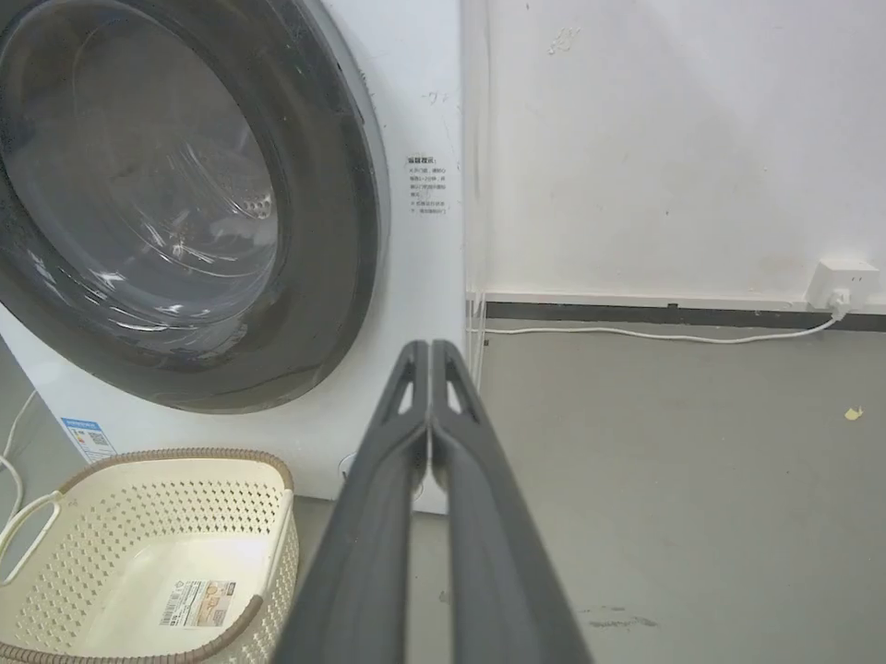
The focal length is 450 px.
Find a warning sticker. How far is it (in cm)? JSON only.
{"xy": [197, 602], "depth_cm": 55.1}
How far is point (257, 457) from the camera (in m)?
0.56
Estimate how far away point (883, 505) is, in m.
0.59
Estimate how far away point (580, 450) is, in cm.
71.5
